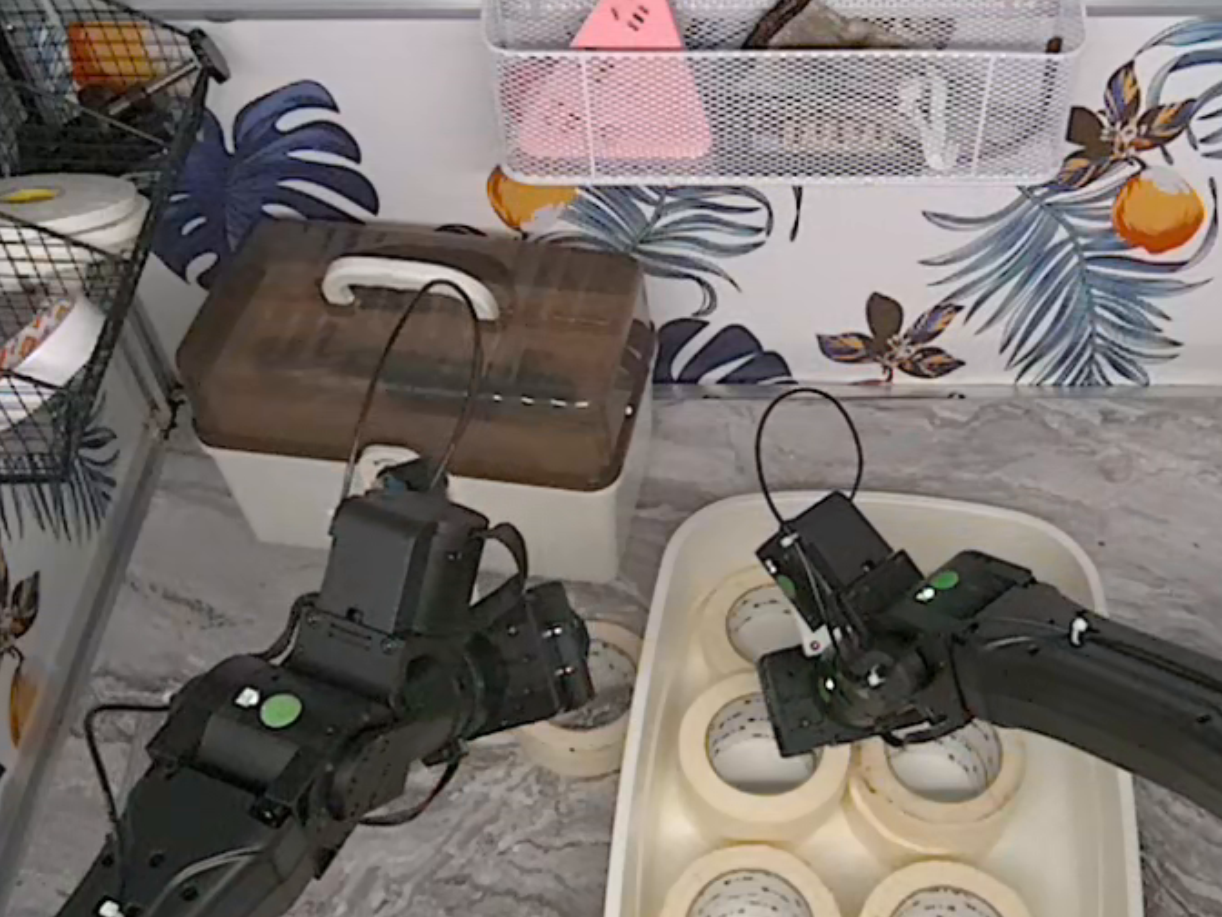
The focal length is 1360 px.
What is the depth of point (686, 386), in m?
1.27
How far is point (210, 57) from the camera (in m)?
0.94
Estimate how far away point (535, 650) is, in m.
0.69
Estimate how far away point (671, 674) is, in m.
1.01
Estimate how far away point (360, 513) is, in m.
0.57
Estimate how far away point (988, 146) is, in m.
0.92
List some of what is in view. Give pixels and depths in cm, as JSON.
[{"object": "white item in basket", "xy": [48, 253], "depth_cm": 81.9}, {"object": "pink triangular item", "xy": [626, 97], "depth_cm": 88.6}]
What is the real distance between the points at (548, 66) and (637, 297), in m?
0.18
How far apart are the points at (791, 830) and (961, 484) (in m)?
0.37
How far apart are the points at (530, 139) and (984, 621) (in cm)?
47.5
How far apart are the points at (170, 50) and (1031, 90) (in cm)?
61.1
